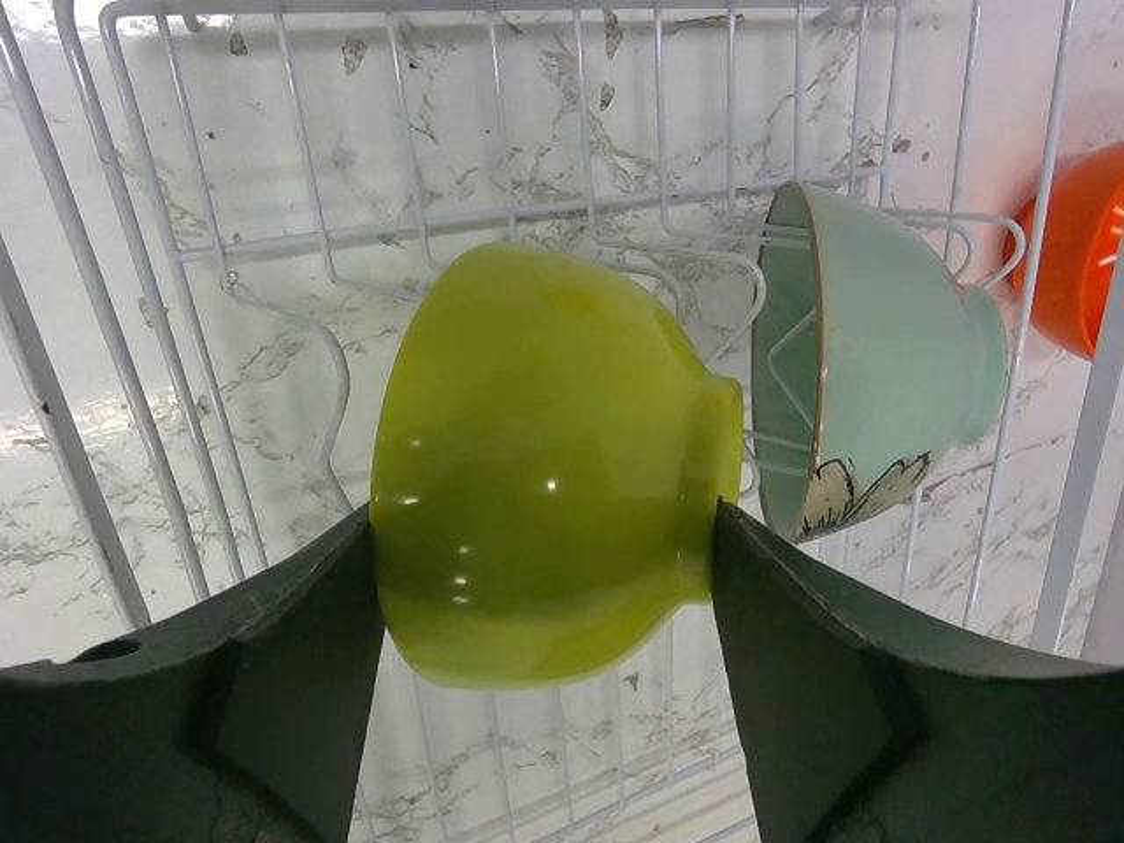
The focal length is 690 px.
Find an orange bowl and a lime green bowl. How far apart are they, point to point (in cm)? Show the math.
Orange bowl: at (1086, 197), depth ≈ 30.4 cm
Lime green bowl: at (559, 438), depth ≈ 12.5 cm
Difference across the image ≈ 25.7 cm
Depth difference = 30.4 - 12.5 = 17.9 cm
Distance = sqrt(difference across the image^2 + depth difference^2) = sqrt(25.7^2 + 17.9^2) = 31.3 cm
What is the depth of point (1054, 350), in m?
0.406
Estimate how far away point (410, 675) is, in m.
0.300
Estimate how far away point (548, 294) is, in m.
0.137
